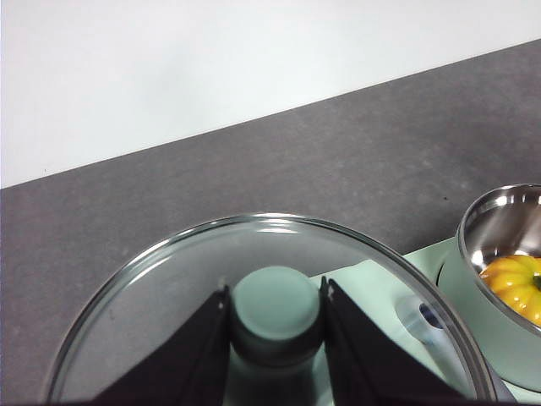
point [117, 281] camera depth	16.1 cm
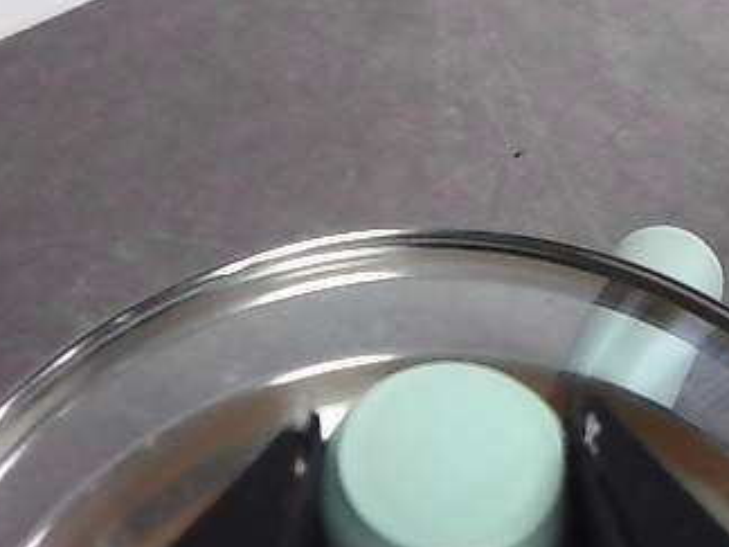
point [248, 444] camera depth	17.7 cm
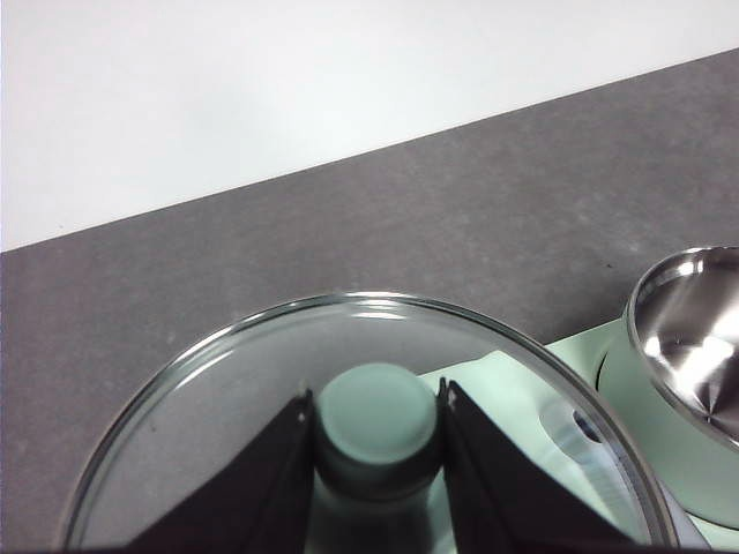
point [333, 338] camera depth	18.3 cm
